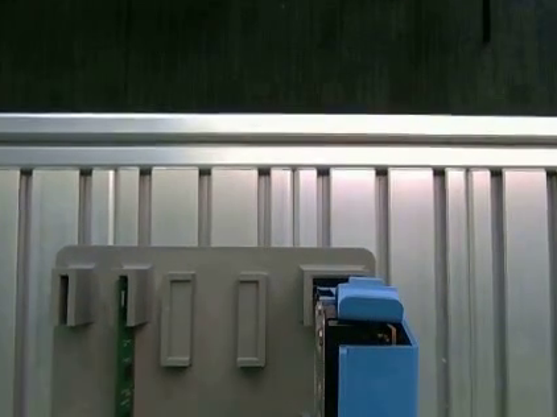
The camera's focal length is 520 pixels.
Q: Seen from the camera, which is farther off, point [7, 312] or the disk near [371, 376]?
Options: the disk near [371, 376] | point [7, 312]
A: point [7, 312]
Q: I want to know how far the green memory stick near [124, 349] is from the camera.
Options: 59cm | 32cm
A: 32cm
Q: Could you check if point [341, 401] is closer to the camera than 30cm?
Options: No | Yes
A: Yes
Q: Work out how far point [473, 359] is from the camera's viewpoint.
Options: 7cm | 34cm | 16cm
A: 34cm
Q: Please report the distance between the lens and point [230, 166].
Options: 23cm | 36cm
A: 36cm
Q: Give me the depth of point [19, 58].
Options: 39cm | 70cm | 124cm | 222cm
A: 124cm
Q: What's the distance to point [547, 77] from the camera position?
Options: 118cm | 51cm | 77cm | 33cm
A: 118cm
